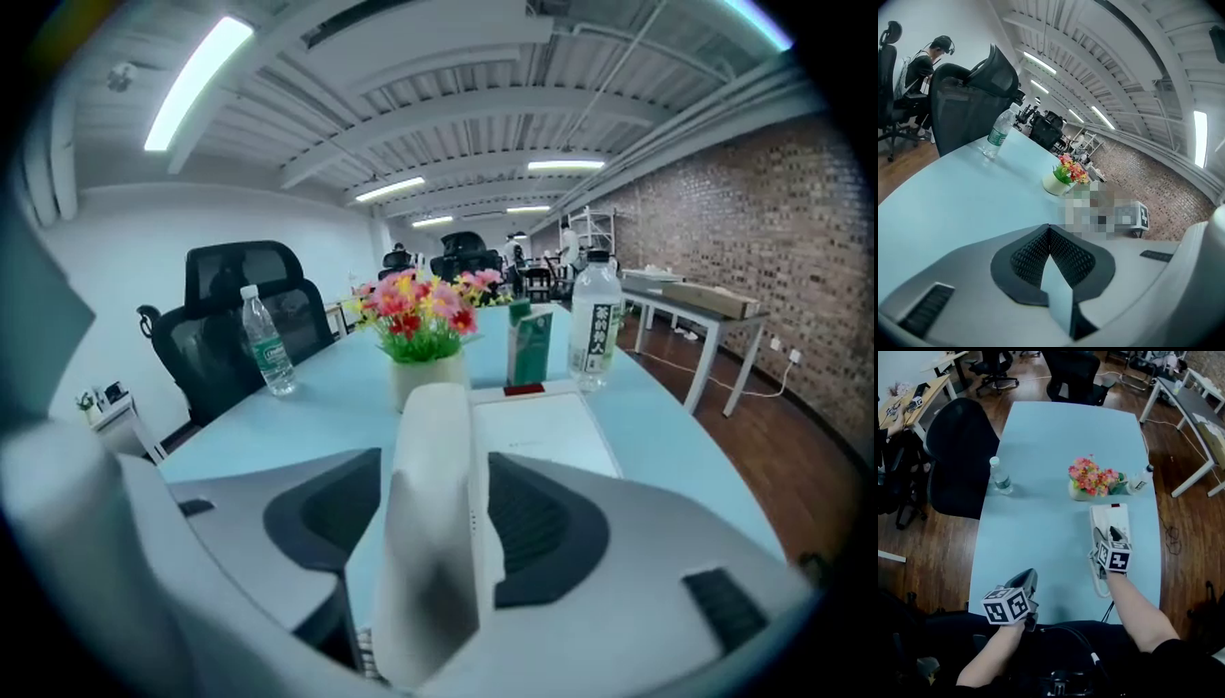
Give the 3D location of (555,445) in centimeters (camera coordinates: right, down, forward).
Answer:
(8.9, 7.3, 13.6)

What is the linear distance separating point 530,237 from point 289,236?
5034 millimetres

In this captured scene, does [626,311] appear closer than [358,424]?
No

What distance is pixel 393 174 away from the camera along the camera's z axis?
10.219ft

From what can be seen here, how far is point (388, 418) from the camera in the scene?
27.6 centimetres

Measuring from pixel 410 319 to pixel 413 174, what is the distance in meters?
4.332

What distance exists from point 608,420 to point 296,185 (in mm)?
4150

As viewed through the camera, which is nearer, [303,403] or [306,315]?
[303,403]

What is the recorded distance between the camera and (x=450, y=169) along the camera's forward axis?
2.993 meters

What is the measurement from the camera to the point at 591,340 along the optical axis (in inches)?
9.37

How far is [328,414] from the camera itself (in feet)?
0.977

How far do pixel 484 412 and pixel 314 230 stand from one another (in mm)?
3804

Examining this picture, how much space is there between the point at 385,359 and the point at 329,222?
150.85 inches

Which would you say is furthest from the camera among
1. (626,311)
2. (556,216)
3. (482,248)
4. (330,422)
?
(556,216)

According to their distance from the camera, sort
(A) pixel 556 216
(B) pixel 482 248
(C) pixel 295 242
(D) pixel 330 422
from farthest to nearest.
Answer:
1. (A) pixel 556 216
2. (C) pixel 295 242
3. (B) pixel 482 248
4. (D) pixel 330 422

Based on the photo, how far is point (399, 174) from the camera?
311.5cm

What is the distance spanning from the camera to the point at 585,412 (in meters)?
0.151

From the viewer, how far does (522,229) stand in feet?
14.585

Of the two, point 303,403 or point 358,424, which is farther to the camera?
point 303,403

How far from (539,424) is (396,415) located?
0.621 feet

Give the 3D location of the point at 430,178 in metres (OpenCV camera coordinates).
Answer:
(-0.112, -3.108, 3.150)

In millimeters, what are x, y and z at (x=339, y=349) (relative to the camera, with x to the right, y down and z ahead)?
(-287, 2, 574)

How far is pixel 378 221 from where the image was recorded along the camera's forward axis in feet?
13.369
